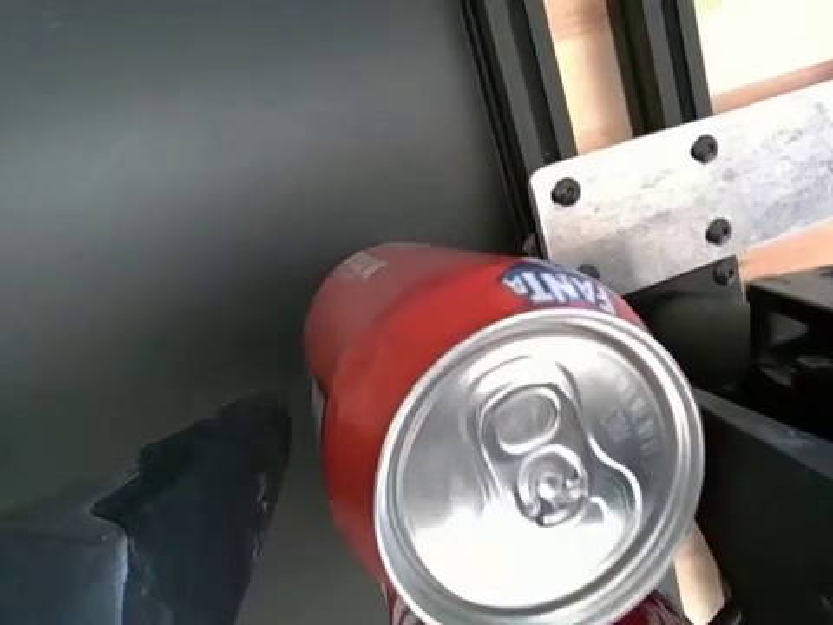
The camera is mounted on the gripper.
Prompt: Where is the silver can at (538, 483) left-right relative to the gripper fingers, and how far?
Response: 0.6 cm to the right

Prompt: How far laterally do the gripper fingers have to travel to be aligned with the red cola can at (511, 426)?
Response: 0.2 cm to the right

